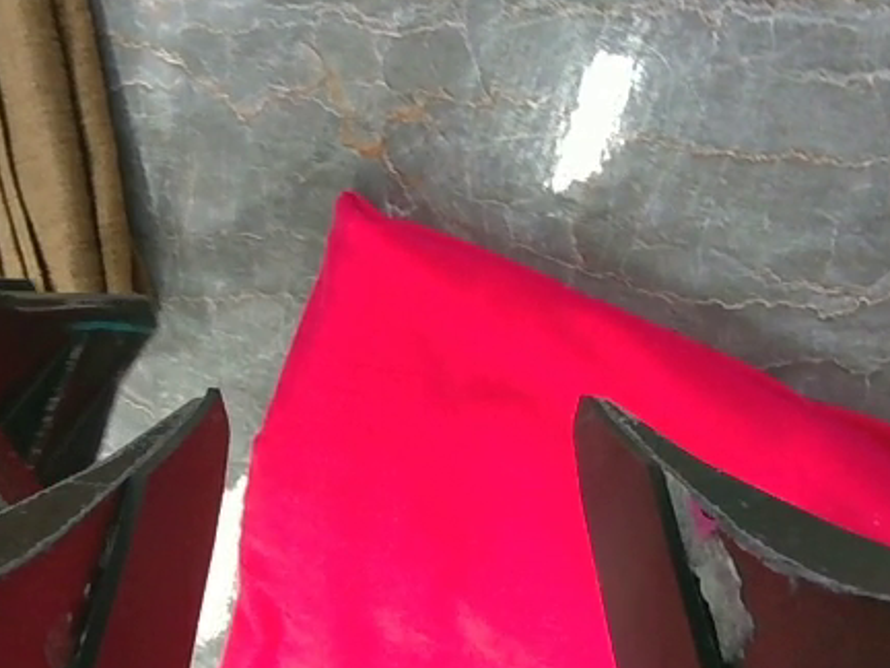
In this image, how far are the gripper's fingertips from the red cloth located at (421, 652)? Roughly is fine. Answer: About 0.12 meters
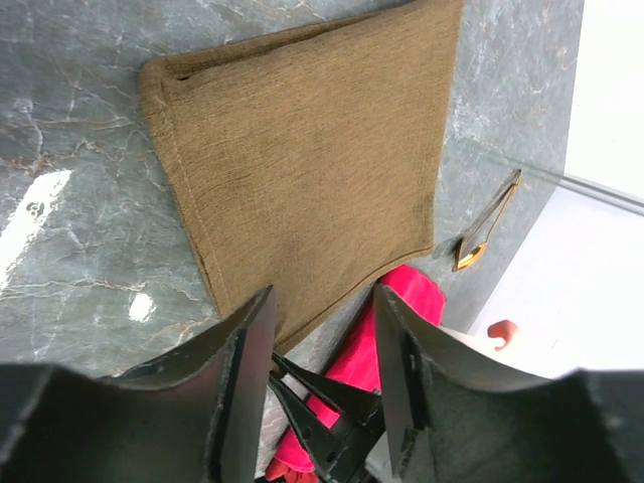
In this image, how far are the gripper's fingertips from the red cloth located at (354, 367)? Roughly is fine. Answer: About 0.29 meters
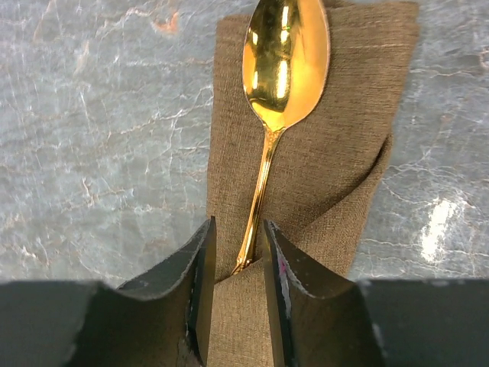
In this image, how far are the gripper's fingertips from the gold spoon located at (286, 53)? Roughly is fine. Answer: About 0.09 meters
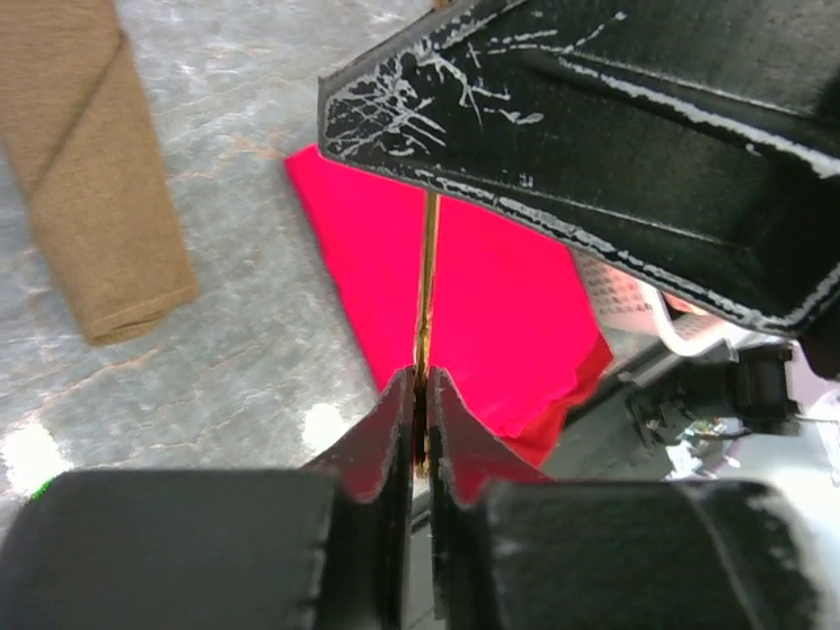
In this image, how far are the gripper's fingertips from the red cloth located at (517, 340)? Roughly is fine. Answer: About 0.31 meters
